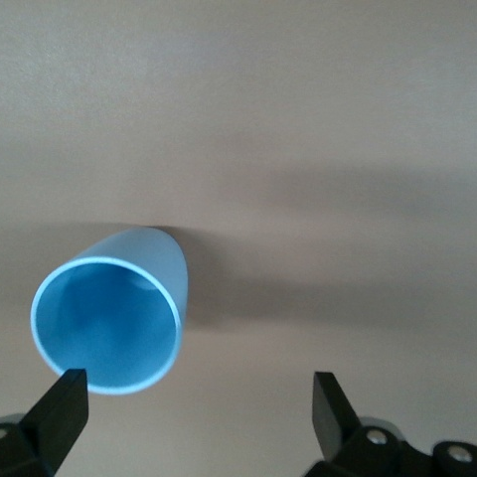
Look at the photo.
> Please find the distance between the cup at (108,310) and the gripper's fingertips.
1) 0.225 metres
2) 0.398 metres
3) 0.127 metres
4) 0.072 metres
3) 0.127 metres
